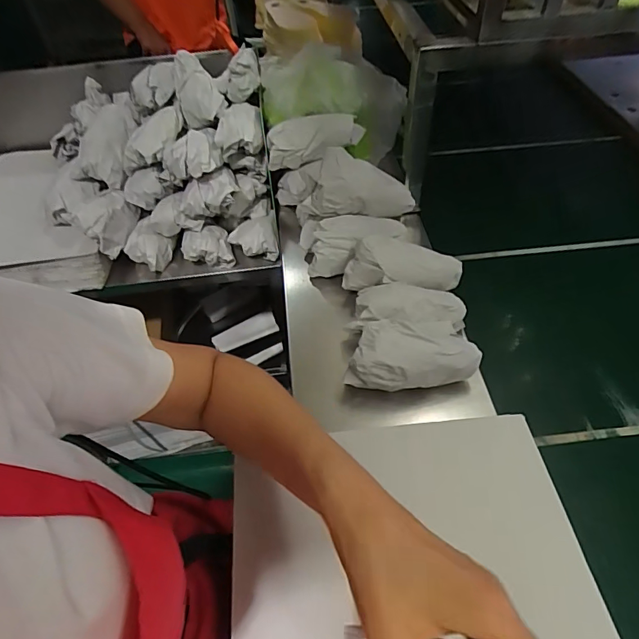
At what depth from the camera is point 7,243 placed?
86.3 cm

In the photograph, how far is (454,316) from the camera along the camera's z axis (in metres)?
0.57

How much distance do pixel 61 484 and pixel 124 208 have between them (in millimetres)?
604

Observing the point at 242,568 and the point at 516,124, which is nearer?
the point at 242,568

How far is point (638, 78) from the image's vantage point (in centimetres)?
114.4

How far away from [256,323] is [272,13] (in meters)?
0.74

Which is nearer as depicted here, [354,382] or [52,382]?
[52,382]

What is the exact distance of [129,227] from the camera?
0.74 m

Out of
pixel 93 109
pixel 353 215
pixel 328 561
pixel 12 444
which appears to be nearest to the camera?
pixel 12 444

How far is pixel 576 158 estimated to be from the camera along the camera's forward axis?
93.7 cm

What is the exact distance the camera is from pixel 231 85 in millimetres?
725

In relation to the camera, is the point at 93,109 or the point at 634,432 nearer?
the point at 634,432

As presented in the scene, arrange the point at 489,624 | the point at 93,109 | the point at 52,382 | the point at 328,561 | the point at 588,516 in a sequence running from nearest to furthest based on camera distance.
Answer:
the point at 489,624 < the point at 52,382 < the point at 328,561 < the point at 588,516 < the point at 93,109

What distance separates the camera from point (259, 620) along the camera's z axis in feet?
1.16

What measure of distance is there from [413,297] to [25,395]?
430mm

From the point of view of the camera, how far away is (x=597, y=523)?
0.45m

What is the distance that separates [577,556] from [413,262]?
37.0 centimetres

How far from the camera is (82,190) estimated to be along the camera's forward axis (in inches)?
29.58

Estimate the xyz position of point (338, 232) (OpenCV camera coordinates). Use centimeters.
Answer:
(2.7, -12.3, 62.6)

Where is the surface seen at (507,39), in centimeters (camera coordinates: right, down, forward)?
(23.8, -35.4, 55.9)

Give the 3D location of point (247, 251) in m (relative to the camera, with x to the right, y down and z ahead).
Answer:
(-0.122, -0.115, 0.748)

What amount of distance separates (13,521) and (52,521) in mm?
20

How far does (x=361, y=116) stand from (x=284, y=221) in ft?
0.77
